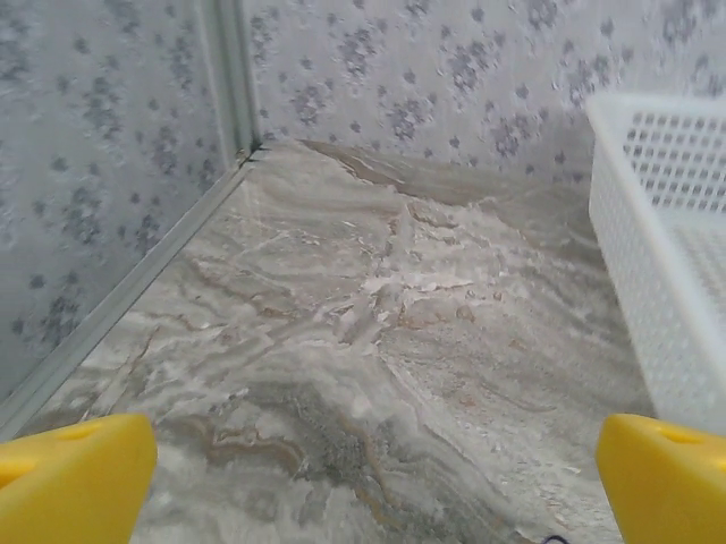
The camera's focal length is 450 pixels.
Tell me the distance from the viewpoint to the white basket at column 659, row 167. A rough figure will do.

40 centimeters.

Please say whether the white basket at column 659, row 167 lies to the right of the robot's hand. Yes or no?

Yes.

